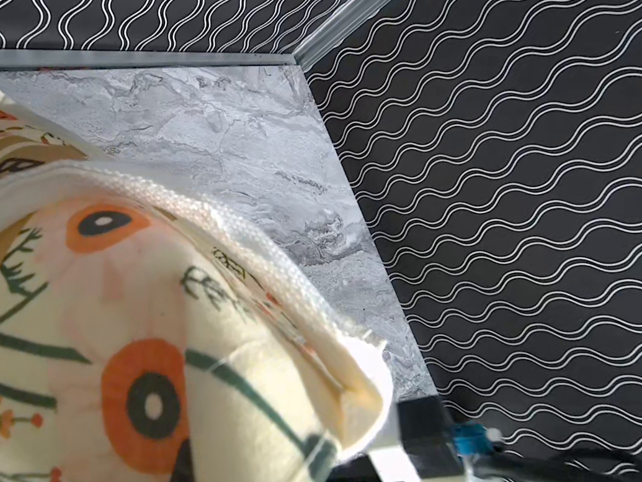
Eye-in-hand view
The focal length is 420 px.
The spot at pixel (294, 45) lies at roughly 0.813 m from the camera.
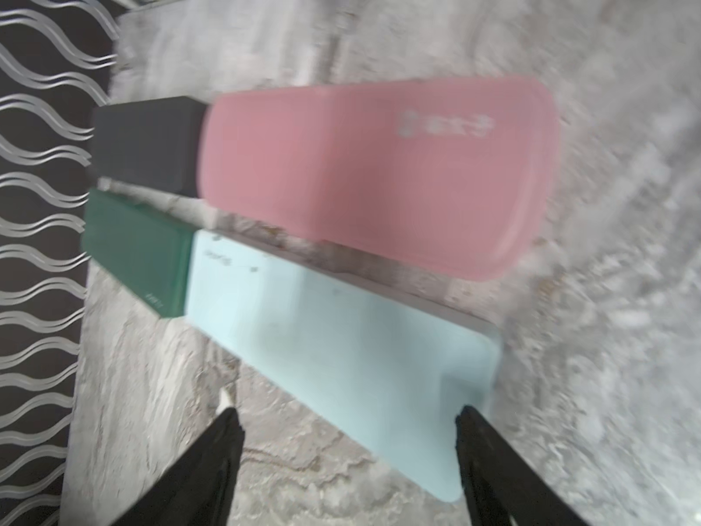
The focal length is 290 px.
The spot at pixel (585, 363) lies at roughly 0.110 m from the camera.
